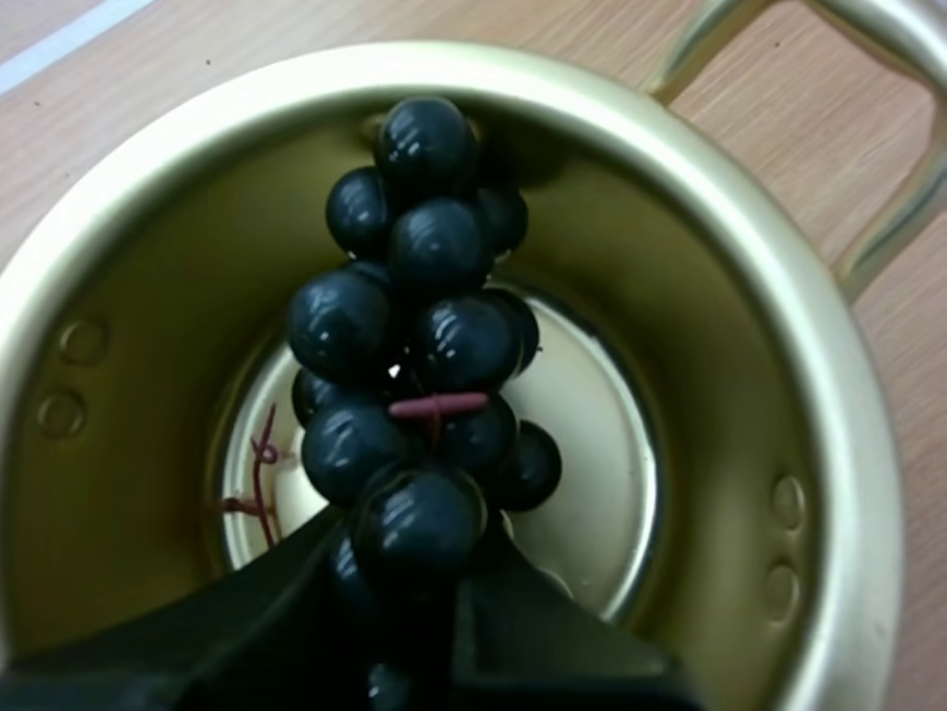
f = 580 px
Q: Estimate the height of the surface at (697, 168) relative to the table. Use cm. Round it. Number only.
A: 7
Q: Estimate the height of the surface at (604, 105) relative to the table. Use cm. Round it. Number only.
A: 7
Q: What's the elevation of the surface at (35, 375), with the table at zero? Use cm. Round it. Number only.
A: 6
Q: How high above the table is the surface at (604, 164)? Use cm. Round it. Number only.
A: 7
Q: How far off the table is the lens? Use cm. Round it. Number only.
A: 16
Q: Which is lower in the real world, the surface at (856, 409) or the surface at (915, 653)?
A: surface at (915, 653)
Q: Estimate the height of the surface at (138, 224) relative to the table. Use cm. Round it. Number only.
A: 6
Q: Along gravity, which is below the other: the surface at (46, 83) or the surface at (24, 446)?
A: surface at (46, 83)
